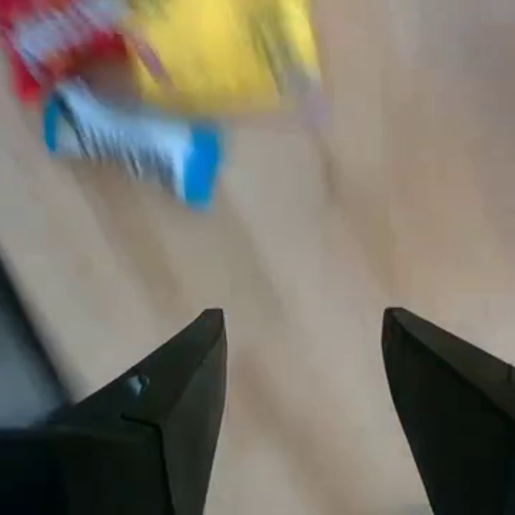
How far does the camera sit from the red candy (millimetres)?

197 millimetres

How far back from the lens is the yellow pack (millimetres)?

181 millimetres

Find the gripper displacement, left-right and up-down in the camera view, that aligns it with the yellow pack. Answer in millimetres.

left by 30 millimetres, then up by 66 millimetres

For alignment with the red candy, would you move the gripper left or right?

left

